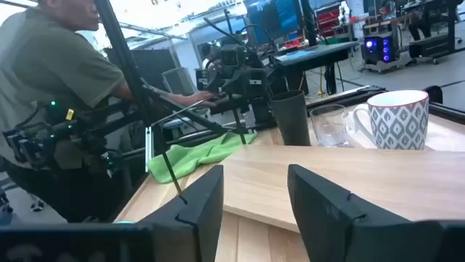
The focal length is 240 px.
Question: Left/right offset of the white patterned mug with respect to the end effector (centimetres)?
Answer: right by 24.5 centimetres

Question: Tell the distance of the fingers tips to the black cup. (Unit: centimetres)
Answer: 41.9 centimetres

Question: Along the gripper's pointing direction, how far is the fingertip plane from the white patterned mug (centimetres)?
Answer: 25.7 centimetres

